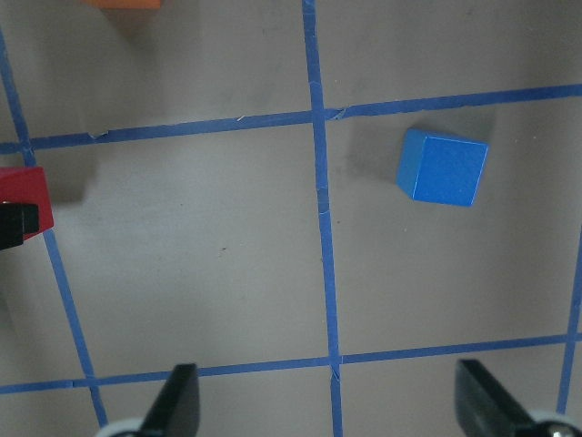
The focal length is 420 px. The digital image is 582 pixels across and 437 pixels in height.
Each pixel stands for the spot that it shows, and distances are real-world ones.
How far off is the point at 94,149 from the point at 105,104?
1.57 inches

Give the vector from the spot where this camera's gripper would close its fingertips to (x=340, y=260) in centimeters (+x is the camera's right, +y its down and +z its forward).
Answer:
(3.0, -1.8, 22.8)

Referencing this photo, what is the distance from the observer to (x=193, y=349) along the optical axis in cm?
41.4

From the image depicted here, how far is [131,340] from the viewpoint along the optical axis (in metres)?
0.409

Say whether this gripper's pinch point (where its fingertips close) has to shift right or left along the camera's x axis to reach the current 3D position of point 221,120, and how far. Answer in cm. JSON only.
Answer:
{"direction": "left", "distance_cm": 7.3}

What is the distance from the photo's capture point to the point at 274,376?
1.397 feet

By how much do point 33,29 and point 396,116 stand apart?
0.964ft

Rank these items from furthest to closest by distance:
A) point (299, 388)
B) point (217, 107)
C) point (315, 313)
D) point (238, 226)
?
point (299, 388)
point (315, 313)
point (238, 226)
point (217, 107)

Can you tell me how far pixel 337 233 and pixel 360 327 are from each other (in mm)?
101

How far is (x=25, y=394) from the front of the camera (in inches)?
16.82

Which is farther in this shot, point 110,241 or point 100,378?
point 100,378

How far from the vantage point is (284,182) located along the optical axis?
0.364 m

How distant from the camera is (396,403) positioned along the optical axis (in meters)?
0.439

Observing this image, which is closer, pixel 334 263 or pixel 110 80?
pixel 110 80

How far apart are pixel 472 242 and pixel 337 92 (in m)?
0.184

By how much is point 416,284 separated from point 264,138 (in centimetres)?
19.6

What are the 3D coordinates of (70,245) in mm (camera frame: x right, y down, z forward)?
(-203, 27, 378)

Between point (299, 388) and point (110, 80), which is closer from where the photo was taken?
point (110, 80)

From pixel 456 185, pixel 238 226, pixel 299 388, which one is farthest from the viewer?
pixel 299 388

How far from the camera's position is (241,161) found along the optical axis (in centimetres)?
35.8

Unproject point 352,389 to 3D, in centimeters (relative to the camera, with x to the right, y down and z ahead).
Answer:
(5.8, 17.8, 43.2)

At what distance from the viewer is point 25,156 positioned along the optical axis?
13.88 inches

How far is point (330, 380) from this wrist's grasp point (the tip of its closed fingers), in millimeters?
290

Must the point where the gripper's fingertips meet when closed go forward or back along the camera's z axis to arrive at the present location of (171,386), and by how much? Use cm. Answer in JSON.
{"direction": "back", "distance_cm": 3.2}

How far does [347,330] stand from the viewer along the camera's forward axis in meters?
0.411

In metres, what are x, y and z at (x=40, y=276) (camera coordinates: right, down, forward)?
(-0.236, 0.056, 0.387)

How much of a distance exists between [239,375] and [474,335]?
0.779ft
